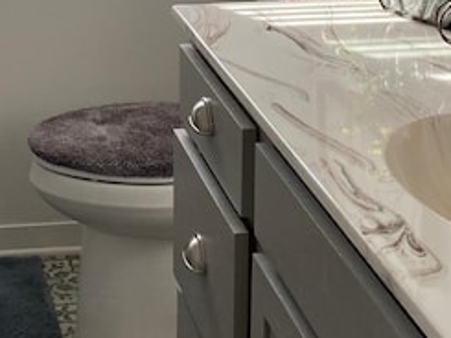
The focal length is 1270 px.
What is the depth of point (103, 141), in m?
2.699
